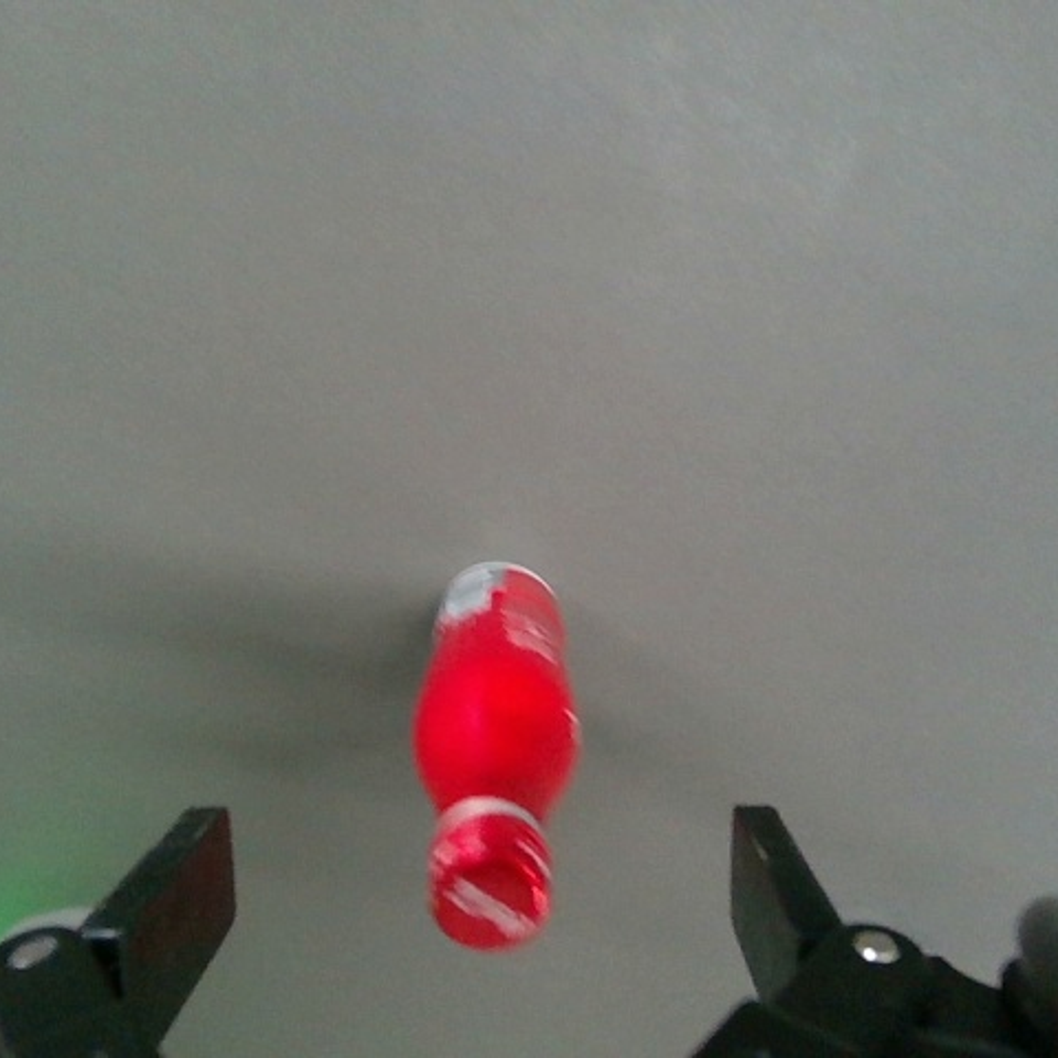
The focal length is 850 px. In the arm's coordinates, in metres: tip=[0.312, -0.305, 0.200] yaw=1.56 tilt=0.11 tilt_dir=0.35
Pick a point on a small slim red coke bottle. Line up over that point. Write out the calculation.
Small slim red coke bottle: at (499, 726)
Going straight down, the gripper lands at: (485, 540)
Gap right in the picture ~ 0.004 m
Gap up in the picture ~ -0.012 m
Picture right, in the arm's axes = (cos(yaw), sin(yaw)) = (cos(1.56), sin(1.56)) = (0.011, 1.000)
Picture up, in the arm's axes = (-sin(yaw), cos(yaw)) = (-1.000, 0.011)
Move = gap right * picture right + gap up * picture up = 0.004 * (0.011, 1.000) + (-0.012) * (-1.000, 0.011) = (0.012, 0.004) m
Goal = tip + move = (0.312, -0.305) + (0.012, 0.004) = (0.324, -0.301) m
Length of the move = sqrt(0.012**2 + 0.004**2) = 0.013 m
Lined up to begin with (within 0.02 m)? 0.013 < 0.02, so yes
